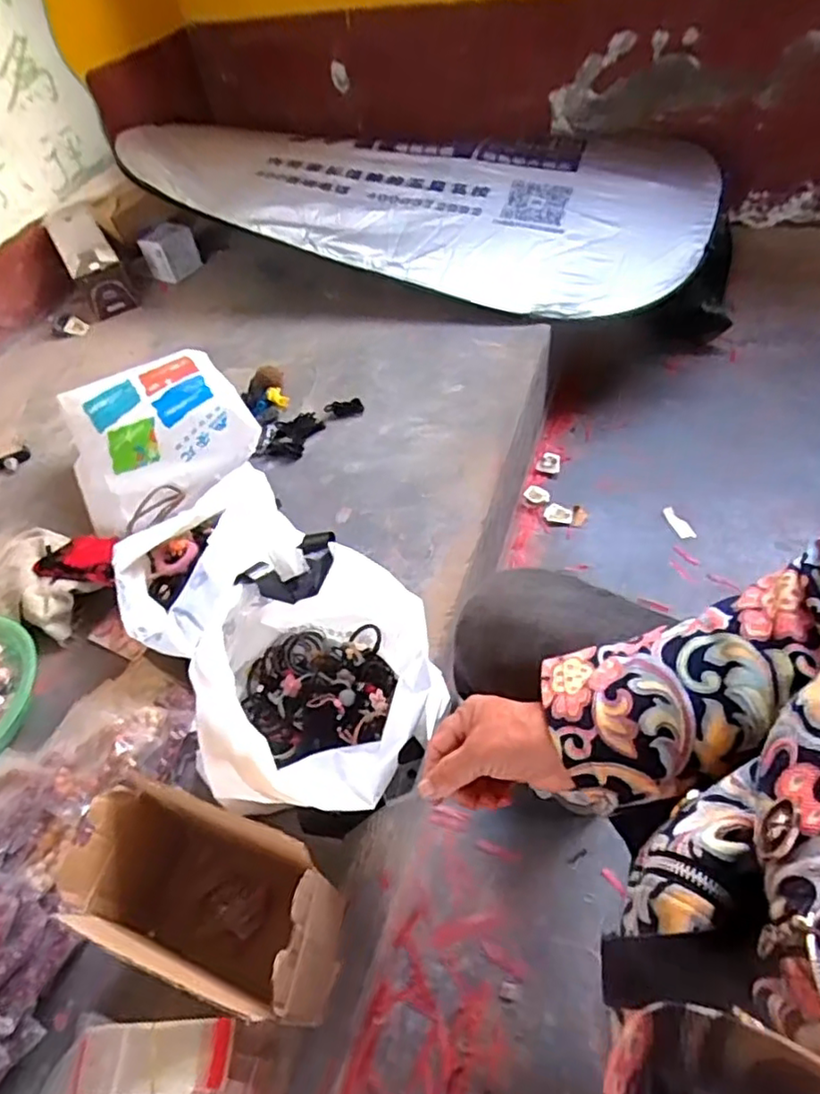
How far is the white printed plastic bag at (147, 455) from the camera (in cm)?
98.6
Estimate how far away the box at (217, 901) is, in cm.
56.1
